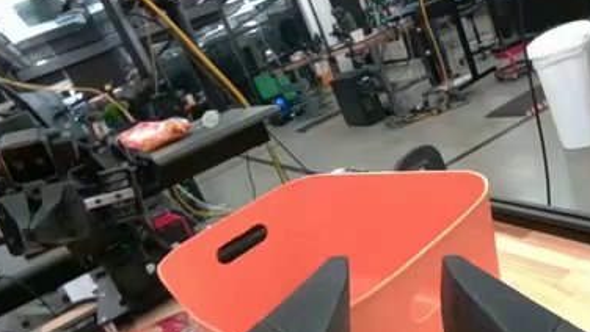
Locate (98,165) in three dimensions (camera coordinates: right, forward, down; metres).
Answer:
(-0.204, 0.561, 0.000)

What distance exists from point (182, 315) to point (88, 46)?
491.8cm

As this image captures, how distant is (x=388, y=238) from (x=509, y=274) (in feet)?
0.360

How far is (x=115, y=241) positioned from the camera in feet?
2.270

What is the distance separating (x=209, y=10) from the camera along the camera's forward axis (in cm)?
514.0

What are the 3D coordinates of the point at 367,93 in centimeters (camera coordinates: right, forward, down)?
(66.9, 457.7, -65.4)

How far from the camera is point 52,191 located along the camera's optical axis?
0.516 metres

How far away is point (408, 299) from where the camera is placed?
0.268m

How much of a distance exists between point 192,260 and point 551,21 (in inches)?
192.65

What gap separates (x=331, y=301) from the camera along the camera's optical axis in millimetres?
80

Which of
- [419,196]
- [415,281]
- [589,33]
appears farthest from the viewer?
[589,33]

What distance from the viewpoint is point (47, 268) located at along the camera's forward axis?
92.5 cm

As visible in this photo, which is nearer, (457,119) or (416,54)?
(457,119)

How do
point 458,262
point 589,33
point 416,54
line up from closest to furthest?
point 458,262, point 589,33, point 416,54

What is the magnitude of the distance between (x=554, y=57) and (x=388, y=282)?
2.514 metres

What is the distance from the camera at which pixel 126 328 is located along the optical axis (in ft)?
2.197

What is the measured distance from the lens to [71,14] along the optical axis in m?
4.948

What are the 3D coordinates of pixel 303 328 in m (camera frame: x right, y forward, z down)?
(0.001, 0.070, 0.023)

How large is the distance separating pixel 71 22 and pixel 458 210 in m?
5.228

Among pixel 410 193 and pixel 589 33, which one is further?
pixel 589 33

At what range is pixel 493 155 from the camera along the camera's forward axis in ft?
9.257

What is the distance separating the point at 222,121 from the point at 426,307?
0.893 metres
